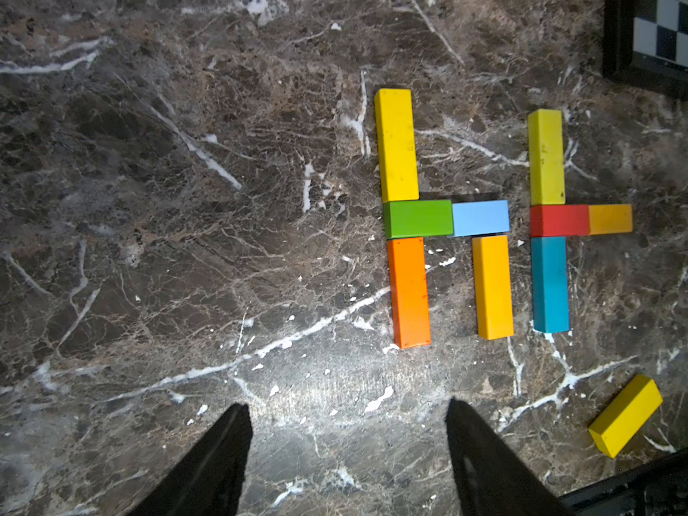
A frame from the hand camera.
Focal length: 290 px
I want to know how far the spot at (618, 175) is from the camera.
Looks like 329 mm.

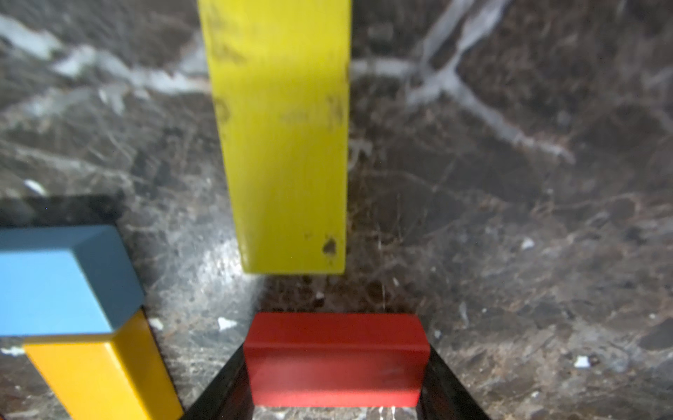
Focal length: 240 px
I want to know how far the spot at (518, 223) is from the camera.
Looks like 77 mm.

